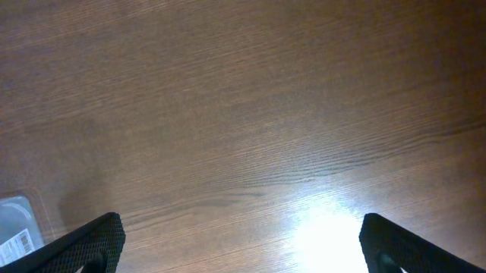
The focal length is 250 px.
lateral move to align with the barcode label at (17, 246) (millimetres; positive means right)	-272
tool tip to the barcode label at (17, 246) along axis (millimetres)	140
up/down move to align with the barcode label at (17, 246) (tool frame) (millimetres; positive means up)	-175
